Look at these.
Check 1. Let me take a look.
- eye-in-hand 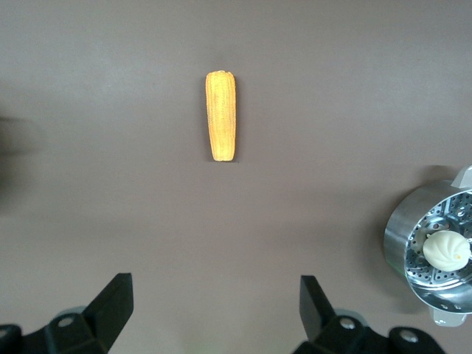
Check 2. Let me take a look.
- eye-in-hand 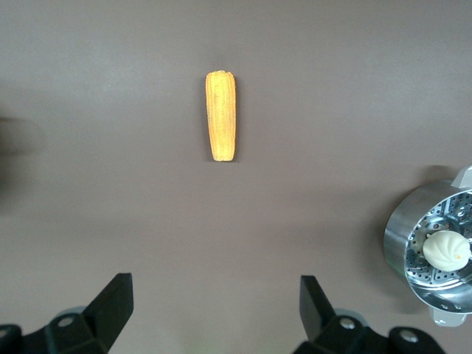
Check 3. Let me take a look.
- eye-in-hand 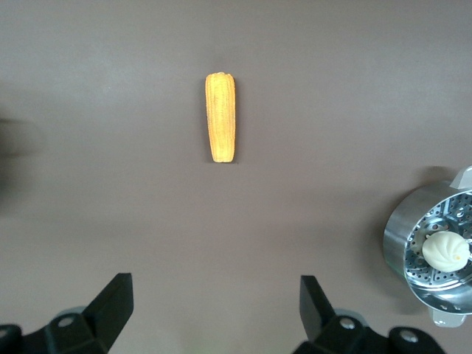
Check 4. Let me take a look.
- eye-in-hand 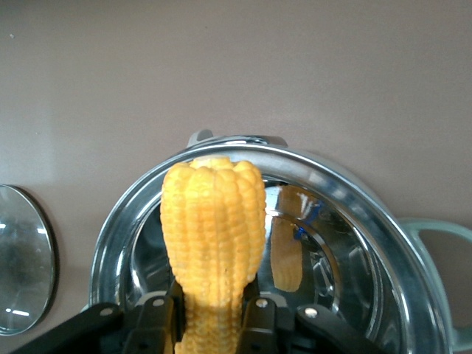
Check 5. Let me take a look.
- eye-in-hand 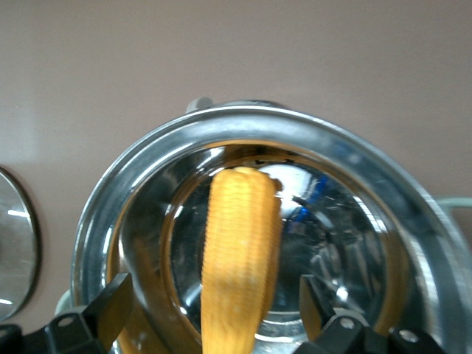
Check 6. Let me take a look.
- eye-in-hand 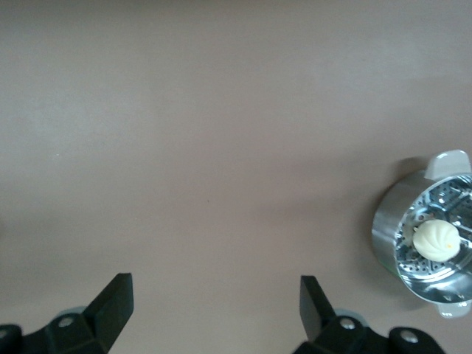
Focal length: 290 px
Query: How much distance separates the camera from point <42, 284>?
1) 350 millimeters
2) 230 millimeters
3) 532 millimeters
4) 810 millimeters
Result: 3)
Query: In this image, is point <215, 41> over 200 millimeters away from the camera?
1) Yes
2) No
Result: 1)
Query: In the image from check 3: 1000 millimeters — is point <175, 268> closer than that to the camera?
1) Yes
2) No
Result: 1)
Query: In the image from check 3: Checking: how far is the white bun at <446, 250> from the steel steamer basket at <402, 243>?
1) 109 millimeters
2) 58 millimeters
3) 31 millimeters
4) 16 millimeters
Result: 1)
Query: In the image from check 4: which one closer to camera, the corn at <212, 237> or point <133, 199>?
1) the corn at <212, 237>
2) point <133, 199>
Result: 1)
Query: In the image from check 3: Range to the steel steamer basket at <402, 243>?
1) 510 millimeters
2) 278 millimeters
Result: 1)
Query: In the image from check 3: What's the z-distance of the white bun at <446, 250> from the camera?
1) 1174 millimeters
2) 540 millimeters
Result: 2)
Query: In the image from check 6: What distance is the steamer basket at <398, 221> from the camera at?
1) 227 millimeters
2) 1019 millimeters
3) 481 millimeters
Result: 3)
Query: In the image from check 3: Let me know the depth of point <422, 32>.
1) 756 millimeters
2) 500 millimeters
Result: 2)
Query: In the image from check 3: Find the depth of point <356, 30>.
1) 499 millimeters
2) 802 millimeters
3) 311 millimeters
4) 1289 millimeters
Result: 1)
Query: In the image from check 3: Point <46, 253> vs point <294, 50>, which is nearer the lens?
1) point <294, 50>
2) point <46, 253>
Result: 1)
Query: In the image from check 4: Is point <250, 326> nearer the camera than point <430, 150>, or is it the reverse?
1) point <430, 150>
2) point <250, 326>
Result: 2)
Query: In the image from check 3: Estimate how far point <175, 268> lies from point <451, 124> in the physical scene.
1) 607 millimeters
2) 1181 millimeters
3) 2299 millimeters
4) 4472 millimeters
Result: 1)
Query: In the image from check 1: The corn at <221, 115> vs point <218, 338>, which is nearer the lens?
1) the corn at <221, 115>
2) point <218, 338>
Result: 1)
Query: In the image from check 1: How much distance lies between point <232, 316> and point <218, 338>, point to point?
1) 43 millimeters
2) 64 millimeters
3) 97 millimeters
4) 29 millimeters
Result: 2)
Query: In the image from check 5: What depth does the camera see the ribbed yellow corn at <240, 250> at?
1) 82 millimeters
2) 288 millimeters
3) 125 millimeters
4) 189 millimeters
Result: 4)
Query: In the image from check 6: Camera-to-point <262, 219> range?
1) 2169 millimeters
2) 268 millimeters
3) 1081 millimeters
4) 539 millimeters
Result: 4)
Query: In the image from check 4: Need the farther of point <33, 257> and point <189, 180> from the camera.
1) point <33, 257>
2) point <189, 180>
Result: 1)
